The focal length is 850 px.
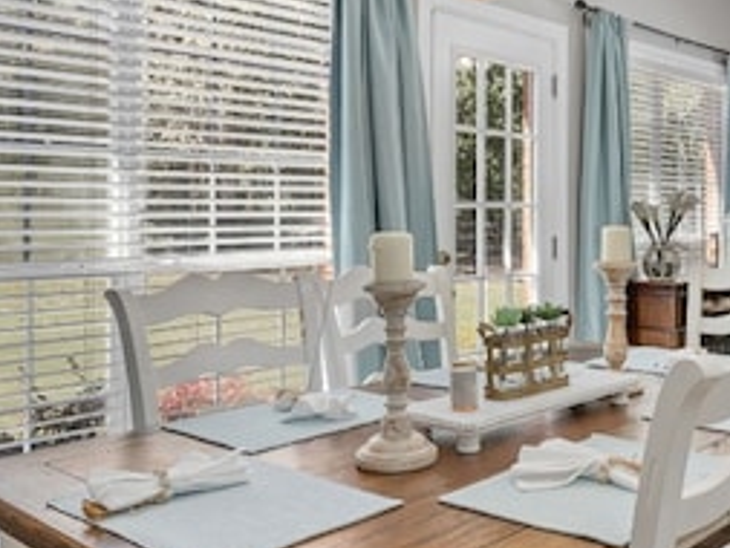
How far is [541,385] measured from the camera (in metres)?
1.83

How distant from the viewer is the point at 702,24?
16.2ft

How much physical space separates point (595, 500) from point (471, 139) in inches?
104

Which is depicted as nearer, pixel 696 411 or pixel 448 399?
pixel 696 411

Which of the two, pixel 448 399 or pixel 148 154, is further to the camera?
pixel 148 154

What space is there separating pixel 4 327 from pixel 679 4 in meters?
3.94

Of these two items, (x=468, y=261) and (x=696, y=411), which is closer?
(x=696, y=411)

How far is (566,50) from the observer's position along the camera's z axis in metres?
4.12

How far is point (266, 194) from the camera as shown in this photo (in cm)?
315

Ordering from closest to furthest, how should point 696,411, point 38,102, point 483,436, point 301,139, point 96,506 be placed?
point 696,411
point 96,506
point 483,436
point 38,102
point 301,139

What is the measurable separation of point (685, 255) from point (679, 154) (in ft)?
2.22

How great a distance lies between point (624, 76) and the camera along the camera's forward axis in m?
4.34

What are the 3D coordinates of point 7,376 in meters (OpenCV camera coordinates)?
(-0.94, 0.26, 2.68)

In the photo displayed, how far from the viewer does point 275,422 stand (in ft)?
6.29

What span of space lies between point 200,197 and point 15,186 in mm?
544

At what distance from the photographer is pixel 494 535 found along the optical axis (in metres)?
1.22

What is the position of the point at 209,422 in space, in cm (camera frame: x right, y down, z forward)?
(-30, 30, 196)

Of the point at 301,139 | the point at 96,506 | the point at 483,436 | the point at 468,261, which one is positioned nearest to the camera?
the point at 96,506

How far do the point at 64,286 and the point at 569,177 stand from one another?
7.96 feet

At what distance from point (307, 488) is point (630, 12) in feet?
12.5

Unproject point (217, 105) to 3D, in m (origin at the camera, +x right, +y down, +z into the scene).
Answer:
(-0.46, -0.57, 2.99)

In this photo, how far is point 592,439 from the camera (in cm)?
162

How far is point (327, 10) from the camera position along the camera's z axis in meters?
3.21
